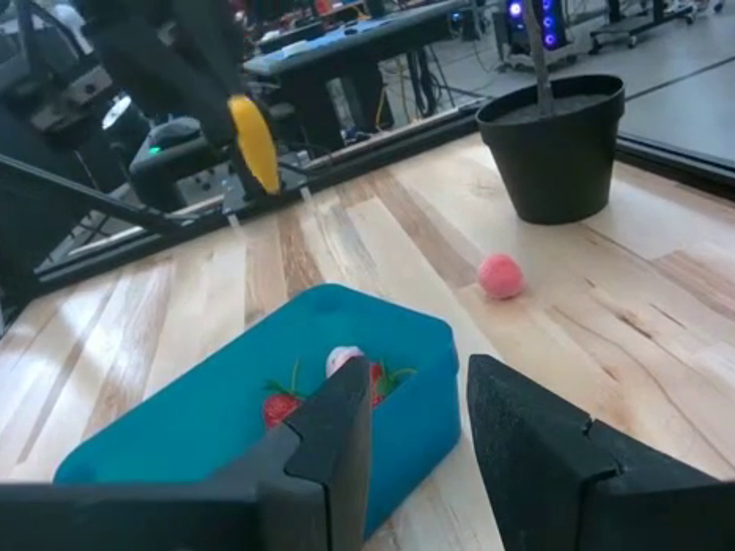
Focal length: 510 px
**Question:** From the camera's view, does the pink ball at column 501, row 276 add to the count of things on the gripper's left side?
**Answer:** No.

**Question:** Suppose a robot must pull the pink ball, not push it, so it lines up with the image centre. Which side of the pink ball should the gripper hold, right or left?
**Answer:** Left.

